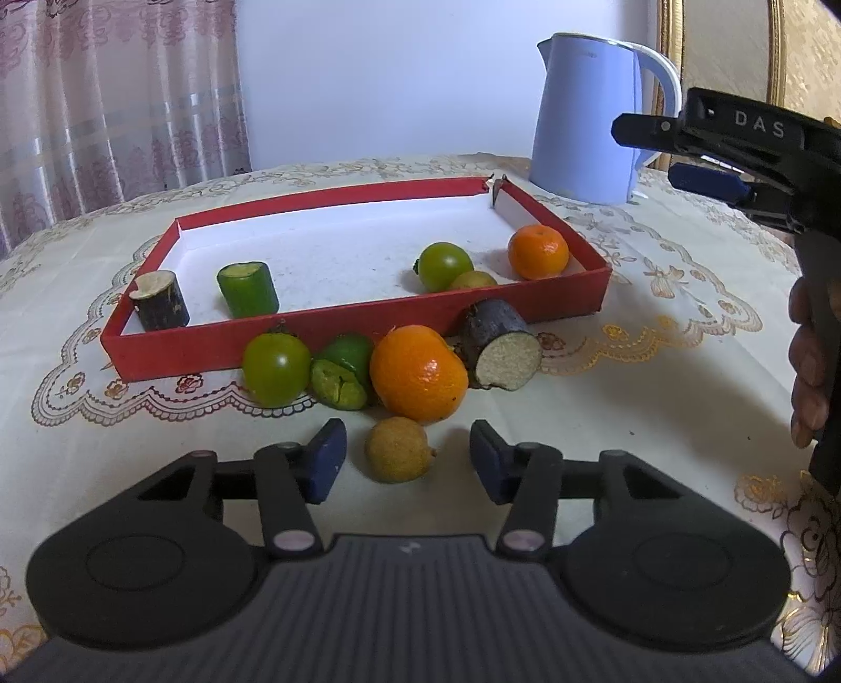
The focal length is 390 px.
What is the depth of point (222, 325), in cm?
17.9
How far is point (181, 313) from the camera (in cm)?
22.4
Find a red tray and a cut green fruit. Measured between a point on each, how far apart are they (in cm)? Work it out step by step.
Red tray: at (214, 344), depth ≈ 18.6 cm
Cut green fruit: at (337, 387), depth ≈ 17.7 cm
Gap in the image plane ≈ 7.1 cm
Depth gap = 18.6 - 17.7 = 0.9 cm
Distance = sqrt(gap in the image plane^2 + depth gap^2) = sqrt(7.1^2 + 0.9^2) = 7.2 cm
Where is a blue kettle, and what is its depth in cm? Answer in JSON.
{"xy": [594, 76], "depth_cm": 37.0}
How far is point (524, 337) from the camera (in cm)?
18.0
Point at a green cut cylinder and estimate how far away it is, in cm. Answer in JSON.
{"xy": [246, 285], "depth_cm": 21.4}
